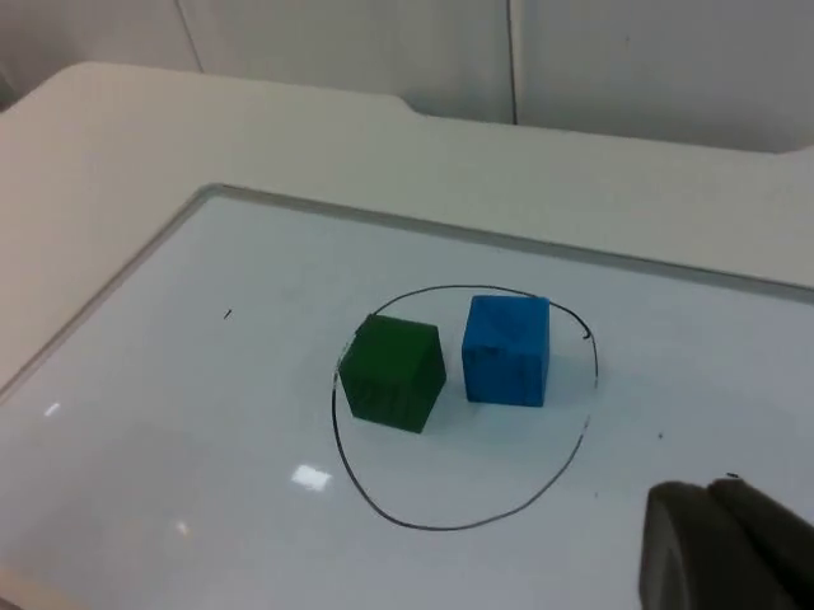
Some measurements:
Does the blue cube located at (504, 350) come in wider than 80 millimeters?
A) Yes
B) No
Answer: B
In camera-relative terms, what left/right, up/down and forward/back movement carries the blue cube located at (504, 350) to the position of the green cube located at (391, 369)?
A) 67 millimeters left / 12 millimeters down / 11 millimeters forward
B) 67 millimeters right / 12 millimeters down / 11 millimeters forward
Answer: A
